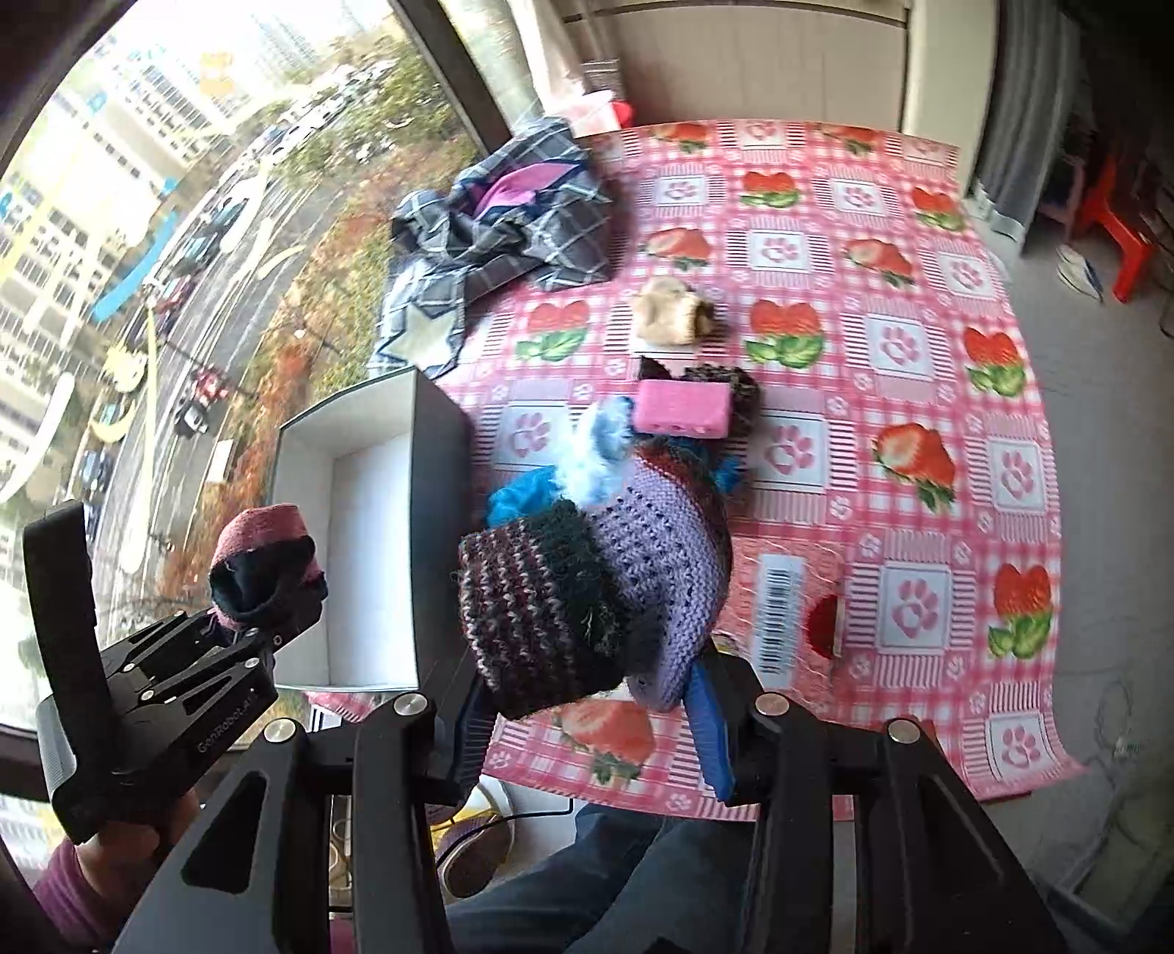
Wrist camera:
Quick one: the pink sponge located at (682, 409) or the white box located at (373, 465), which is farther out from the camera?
the white box
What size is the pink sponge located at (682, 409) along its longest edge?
7.2cm
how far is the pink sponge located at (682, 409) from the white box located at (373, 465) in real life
35.9cm
